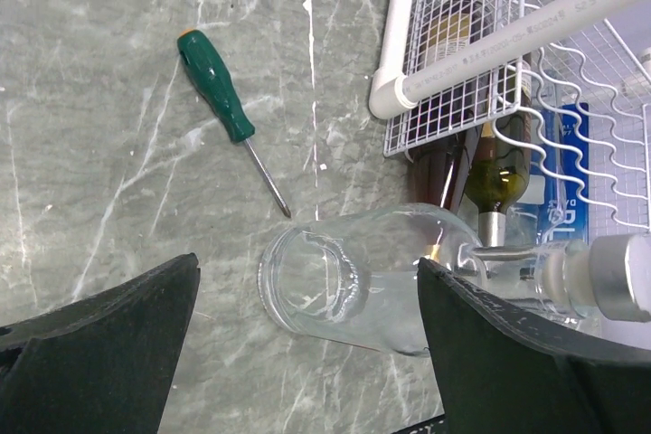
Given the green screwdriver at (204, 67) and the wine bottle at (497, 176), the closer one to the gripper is the green screwdriver.
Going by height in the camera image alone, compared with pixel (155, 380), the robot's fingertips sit higher.
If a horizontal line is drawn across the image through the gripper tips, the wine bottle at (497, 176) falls above it.
